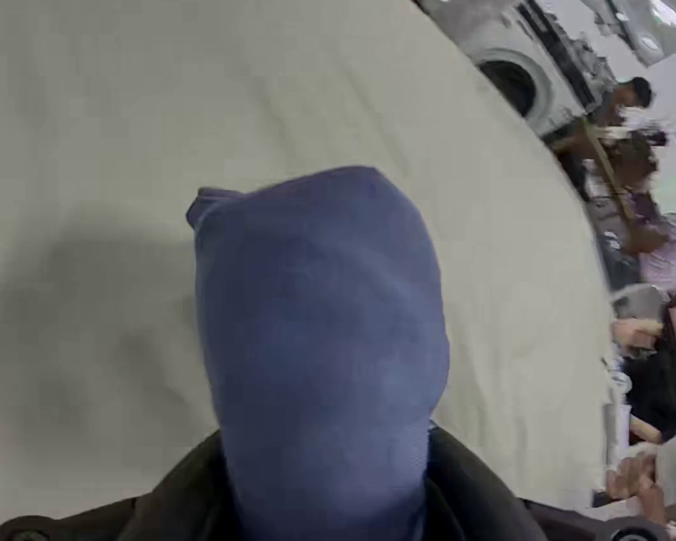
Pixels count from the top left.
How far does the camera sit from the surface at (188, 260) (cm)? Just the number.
20

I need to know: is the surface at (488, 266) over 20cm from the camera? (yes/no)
yes

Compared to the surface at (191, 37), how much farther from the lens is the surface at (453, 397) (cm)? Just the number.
9

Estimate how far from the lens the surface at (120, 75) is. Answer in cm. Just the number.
19

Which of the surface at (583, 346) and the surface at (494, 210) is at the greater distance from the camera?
surface at (583, 346)

